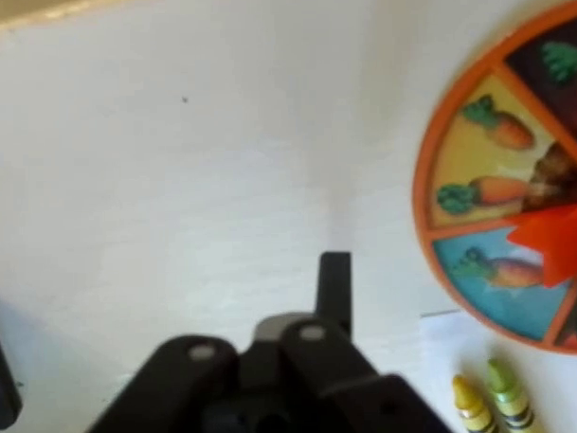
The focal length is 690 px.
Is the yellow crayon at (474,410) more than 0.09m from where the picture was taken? Yes
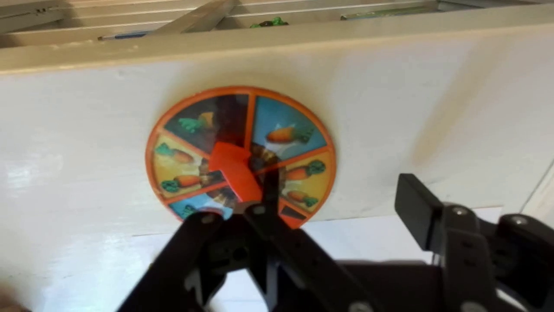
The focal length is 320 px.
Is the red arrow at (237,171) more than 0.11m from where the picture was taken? Yes
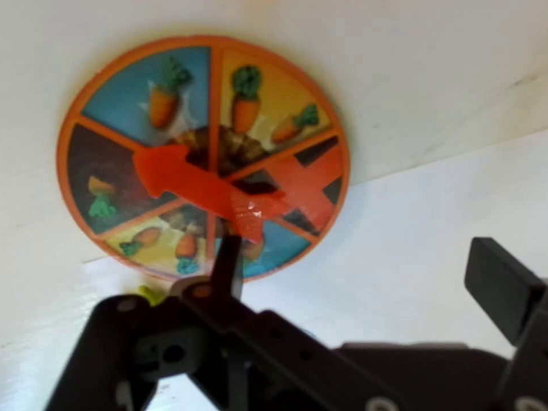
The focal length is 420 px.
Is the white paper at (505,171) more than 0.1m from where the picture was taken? Yes
